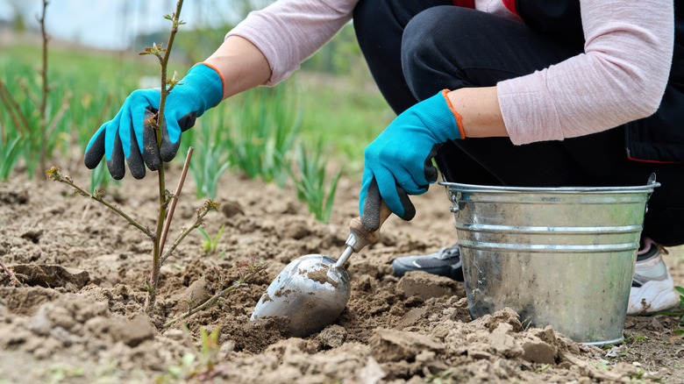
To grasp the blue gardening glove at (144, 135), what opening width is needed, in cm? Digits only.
9.8
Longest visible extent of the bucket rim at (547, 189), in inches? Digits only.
10.9
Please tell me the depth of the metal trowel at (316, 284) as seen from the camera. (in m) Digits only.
1.342
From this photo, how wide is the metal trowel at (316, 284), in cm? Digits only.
9.0
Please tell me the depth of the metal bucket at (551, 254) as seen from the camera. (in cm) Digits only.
128.0
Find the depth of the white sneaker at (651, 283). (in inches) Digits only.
58.5
